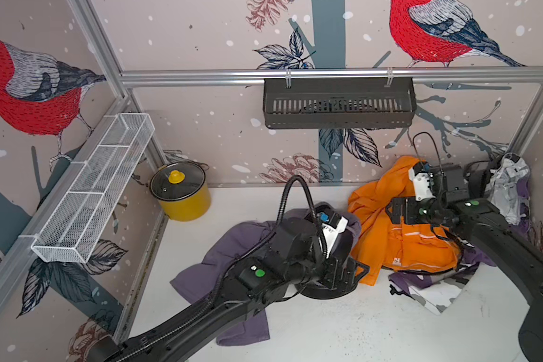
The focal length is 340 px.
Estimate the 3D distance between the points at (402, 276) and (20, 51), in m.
1.014
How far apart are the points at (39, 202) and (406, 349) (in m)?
0.895
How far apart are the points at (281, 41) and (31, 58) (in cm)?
54.8
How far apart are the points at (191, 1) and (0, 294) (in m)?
0.730
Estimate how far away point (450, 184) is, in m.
0.689
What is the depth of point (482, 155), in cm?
119.4
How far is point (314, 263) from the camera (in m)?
0.647
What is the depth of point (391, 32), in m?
0.897
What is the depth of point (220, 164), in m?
1.224
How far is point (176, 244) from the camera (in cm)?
109.6
